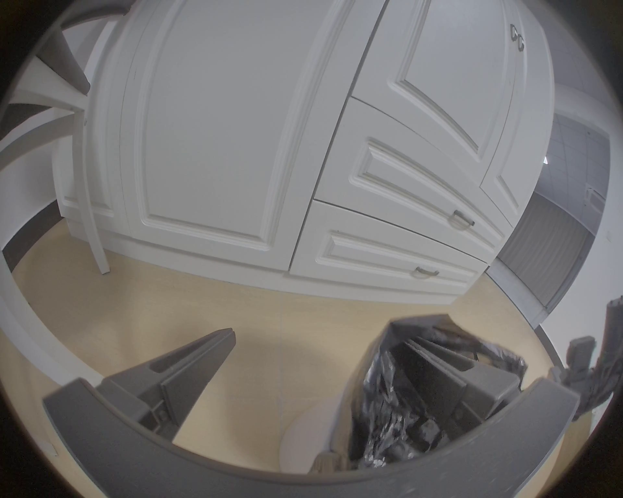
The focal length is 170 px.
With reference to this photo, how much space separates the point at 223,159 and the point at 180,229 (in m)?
0.181

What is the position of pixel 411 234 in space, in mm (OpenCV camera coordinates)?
(240, -35, 368)

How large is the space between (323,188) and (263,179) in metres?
0.105

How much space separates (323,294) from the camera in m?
0.467

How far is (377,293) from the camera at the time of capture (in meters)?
0.495

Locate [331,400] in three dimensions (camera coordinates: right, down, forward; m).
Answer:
(0.038, 0.289, 0.251)

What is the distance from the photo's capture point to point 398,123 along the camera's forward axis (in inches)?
8.93

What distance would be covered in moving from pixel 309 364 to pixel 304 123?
0.439 metres

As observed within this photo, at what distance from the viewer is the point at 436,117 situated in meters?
0.216

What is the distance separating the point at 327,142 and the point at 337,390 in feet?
1.496

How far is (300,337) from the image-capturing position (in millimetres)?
351

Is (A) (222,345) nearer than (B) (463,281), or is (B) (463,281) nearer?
(A) (222,345)

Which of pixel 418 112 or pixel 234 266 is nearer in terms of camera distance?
pixel 418 112

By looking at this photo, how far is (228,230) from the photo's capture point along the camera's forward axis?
31.6 centimetres

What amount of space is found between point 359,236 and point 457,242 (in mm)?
334

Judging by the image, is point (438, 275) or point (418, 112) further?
point (438, 275)

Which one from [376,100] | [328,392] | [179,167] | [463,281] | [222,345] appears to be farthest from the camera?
[463,281]

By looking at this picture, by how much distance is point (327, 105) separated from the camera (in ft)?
0.681

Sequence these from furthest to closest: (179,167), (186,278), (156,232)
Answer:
(186,278) → (156,232) → (179,167)

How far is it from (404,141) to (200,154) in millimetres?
353

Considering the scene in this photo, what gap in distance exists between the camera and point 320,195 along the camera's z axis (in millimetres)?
296

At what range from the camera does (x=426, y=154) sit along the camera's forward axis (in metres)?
0.259

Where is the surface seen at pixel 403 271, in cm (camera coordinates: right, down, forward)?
(26.3, 6.2, 44.2)
